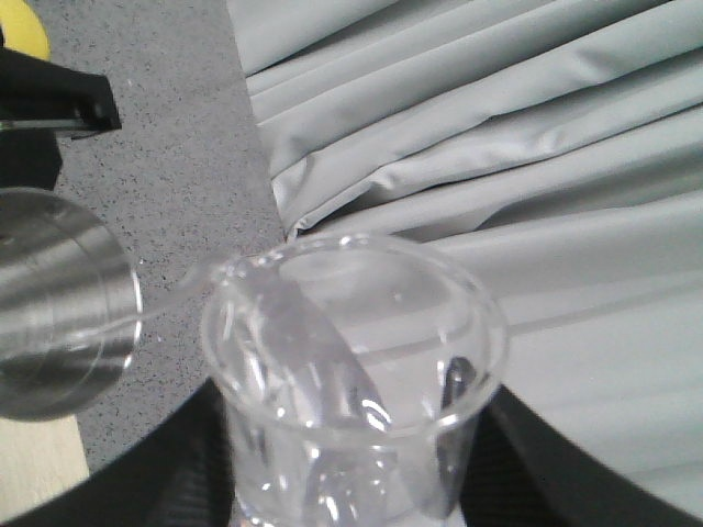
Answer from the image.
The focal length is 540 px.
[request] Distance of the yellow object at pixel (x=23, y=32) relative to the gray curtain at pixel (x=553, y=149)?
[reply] 41.9 cm
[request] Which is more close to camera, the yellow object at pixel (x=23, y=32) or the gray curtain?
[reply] the yellow object
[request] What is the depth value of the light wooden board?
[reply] 28.0 cm
